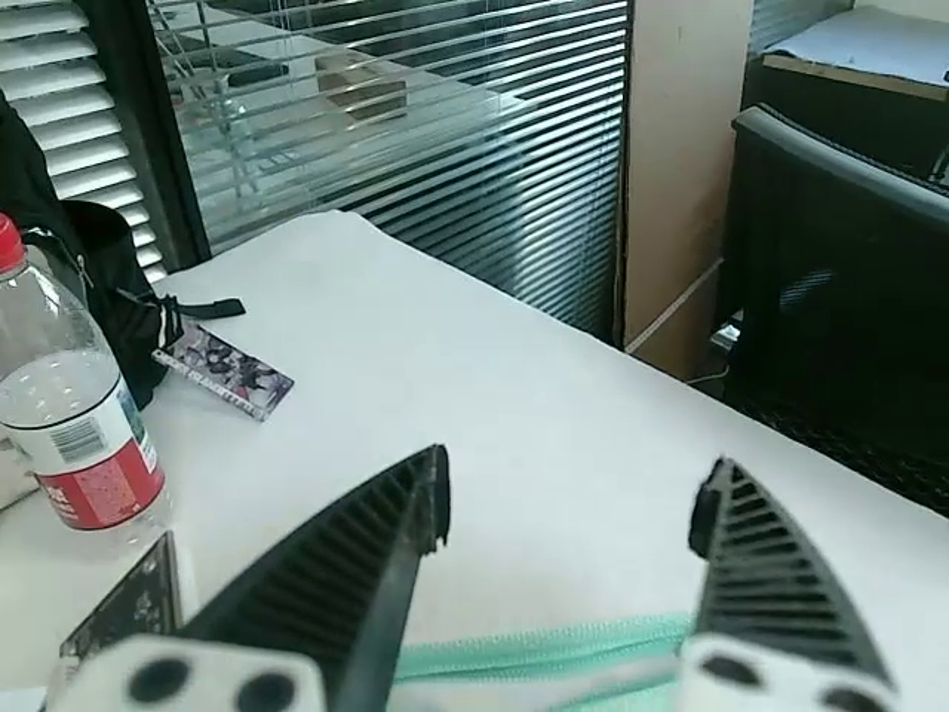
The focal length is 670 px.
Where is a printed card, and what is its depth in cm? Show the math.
Pixel: (223, 371)
Endpoints: (176, 340), (279, 402)
Apparent size = sqrt((279 - 176)**2 + (402 - 340)**2) = 120 px
Real size ~ 9.4 cm
Distance from the camera = focal length * real size / apparent size = 670 * 9.4 / 120 = 52.5 cm
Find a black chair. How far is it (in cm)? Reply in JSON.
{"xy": [845, 267], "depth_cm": 54.1}
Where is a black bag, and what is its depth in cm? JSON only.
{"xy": [104, 282], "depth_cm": 45.9}
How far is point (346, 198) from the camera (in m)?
0.842
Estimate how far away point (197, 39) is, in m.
0.631
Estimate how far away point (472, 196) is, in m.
1.007
